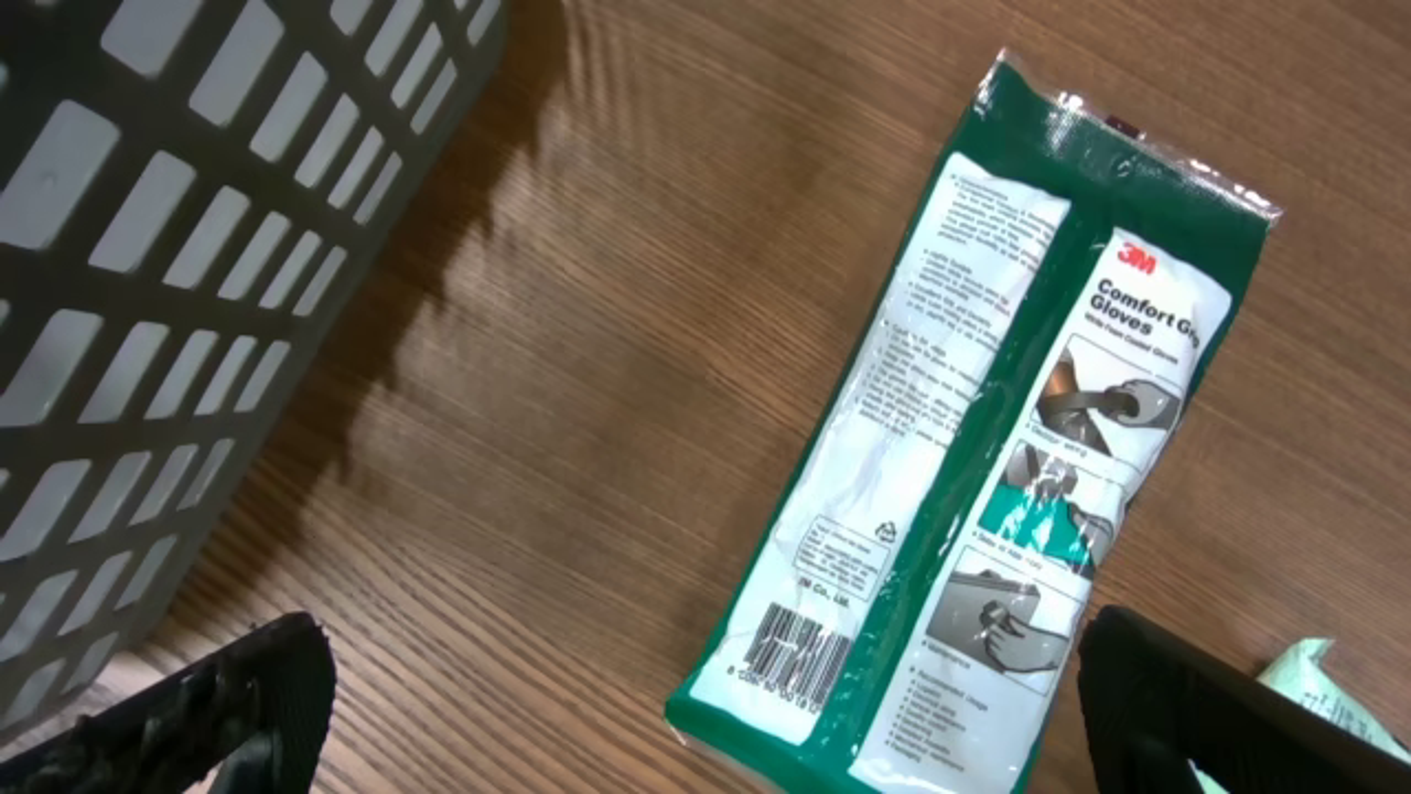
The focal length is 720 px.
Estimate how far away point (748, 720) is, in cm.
26.8
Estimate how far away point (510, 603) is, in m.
0.283
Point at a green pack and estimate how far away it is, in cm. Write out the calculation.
Position in the image: (869, 684)
Edge pixels: (835, 392), (1117, 533)
Span in pixels = √((1117 - 835)² + (533 - 392)²) = 315 px
Physical span ≈ 12.2 cm
Depth = focal length × physical span / span in pixels = 720 × 12.2 / 315 = 27.9 cm
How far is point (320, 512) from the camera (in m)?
0.282
